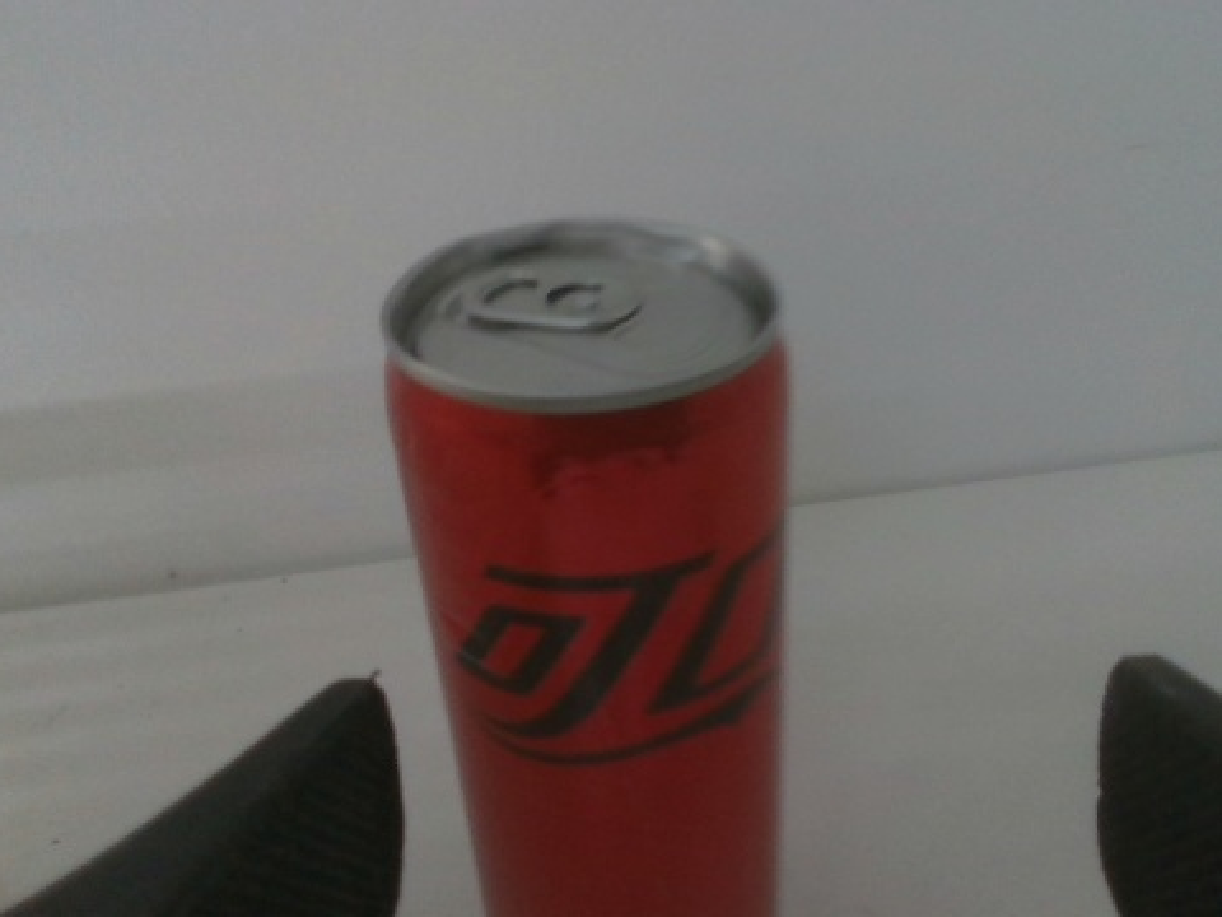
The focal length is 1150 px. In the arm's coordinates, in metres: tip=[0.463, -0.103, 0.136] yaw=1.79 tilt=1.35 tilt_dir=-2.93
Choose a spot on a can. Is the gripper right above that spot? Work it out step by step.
Can: at (594, 561)
Where the gripper would land: below the image
Offset right in the image ~ -0.021 m
Offset up in the image ~ 0.064 m
Image right, in the arm's axes = (cos(yaw), sin(yaw)) = (cos(1.79), sin(1.79)) = (-0.217, 0.976)
Image up, in the arm's axes = (-sin(yaw), cos(yaw)) = (-0.976, -0.217)
Move = offset right * image right + offset up * image up = -0.021 * (-0.217, 0.976) + 0.064 * (-0.976, -0.217) = (-0.058, -0.034) m
Target = tip + move = (0.463, -0.103) + (-0.058, -0.034) = (0.405, -0.137) m
Length of the move = sqrt((-0.058)**2 + (-0.034)**2) = 0.067 m
Lined up (within 0.02 m)? 0.067 >= 0.02, so no
